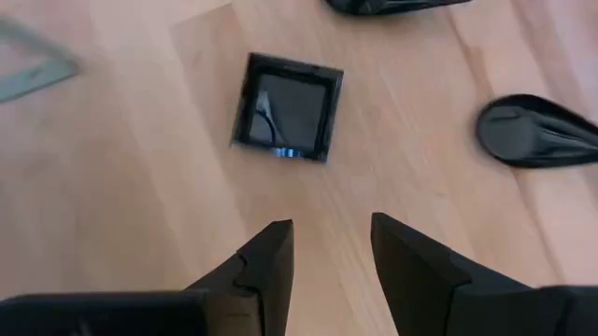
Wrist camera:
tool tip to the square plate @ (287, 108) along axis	11.1 centimeters.
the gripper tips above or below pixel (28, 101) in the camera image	Below.
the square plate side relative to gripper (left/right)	Left.
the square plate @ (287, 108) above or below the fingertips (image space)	Above.
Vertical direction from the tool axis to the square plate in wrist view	Up.
